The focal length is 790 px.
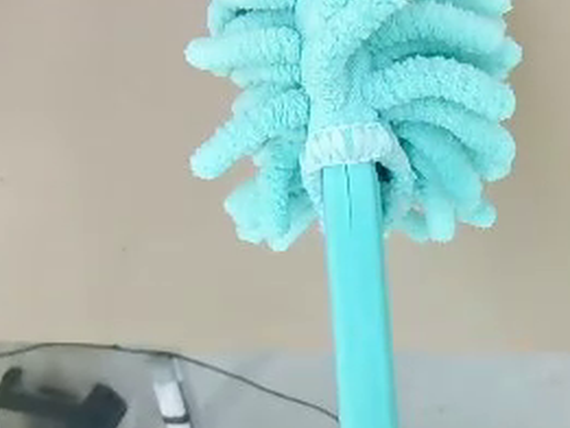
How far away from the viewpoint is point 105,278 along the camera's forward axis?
1.740 feet

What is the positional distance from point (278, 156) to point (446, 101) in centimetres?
3.2

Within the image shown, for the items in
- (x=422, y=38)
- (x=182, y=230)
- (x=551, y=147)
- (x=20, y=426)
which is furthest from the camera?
(x=20, y=426)

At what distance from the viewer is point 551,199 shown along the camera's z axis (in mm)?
434

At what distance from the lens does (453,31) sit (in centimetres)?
14.0

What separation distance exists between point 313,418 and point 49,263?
122.8 centimetres

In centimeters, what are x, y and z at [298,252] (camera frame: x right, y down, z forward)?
(0.8, 2.3, 48.7)

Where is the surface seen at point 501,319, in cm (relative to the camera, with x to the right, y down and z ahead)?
(13.3, 6.4, 47.4)

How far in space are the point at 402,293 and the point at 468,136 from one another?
35.2cm

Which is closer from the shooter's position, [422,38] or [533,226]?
[422,38]

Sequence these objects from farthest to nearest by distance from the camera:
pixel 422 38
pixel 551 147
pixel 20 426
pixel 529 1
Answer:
pixel 20 426, pixel 551 147, pixel 529 1, pixel 422 38

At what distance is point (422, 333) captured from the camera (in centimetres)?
49.1

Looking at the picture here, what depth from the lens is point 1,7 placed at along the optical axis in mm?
463

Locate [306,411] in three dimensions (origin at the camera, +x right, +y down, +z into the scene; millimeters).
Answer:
(46, 423, 1670)

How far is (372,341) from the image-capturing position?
12.6 cm

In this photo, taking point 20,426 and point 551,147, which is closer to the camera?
point 551,147

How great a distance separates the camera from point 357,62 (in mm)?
136

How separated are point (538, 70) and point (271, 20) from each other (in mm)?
296

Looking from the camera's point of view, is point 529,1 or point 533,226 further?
point 533,226

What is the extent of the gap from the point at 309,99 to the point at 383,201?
0.02 meters

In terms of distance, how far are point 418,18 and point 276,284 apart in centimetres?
37.4

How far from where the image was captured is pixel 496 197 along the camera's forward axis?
44.2 centimetres

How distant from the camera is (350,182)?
0.426 feet
